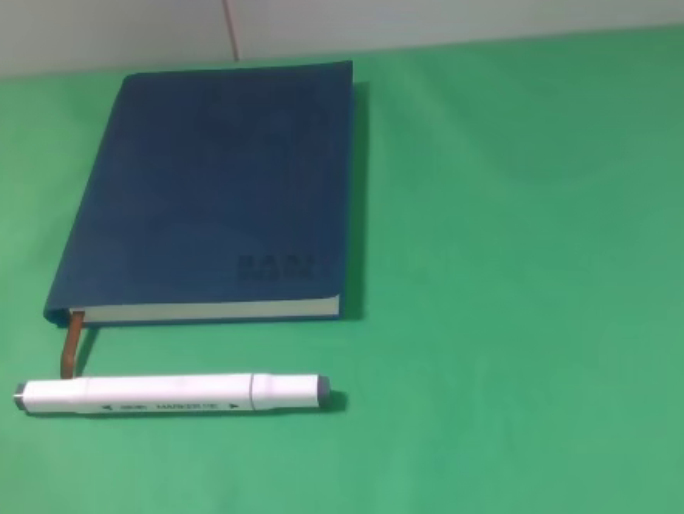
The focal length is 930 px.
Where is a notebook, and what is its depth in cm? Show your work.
Position in the image: (209, 220)
Edge pixels: (82, 197), (348, 189)
Size in pixels = √((348 − 82)² + (197 − 189)²) = 266 px
Physical size ≈ 15.8 cm
Depth = focal length × physical size ÷ size in pixels = 930 × 15.8 ÷ 266 = 55.2 cm
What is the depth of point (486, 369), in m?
0.463
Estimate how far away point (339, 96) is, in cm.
60.1
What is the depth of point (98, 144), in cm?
61.6
